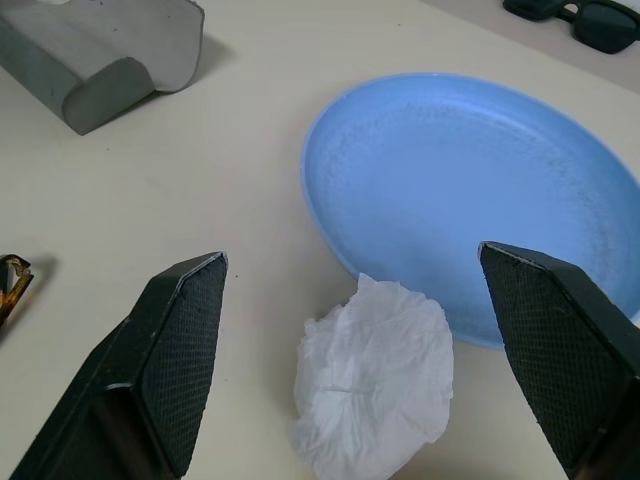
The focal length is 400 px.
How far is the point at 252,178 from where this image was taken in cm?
22.8

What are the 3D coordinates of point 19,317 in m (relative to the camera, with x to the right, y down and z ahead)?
(-0.125, 0.033, 0.165)

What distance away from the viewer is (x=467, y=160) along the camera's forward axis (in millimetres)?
255

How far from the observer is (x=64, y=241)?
0.624ft

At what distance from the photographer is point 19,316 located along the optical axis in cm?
16.5

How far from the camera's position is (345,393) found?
0.127 meters

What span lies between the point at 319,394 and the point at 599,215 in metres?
0.204

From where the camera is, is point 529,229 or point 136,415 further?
point 529,229

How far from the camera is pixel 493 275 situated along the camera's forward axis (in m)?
0.097

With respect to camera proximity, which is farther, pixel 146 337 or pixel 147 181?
pixel 147 181

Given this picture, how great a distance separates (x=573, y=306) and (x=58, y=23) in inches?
14.91

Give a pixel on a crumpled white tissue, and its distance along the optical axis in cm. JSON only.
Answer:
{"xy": [372, 384], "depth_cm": 12.7}

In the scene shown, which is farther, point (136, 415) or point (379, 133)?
point (379, 133)

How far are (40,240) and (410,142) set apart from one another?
8.51 inches

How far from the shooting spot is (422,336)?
136mm

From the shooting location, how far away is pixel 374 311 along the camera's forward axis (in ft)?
0.465

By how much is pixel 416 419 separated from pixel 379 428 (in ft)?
0.040

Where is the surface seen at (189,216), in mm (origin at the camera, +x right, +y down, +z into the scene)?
(-66, -12, 207)
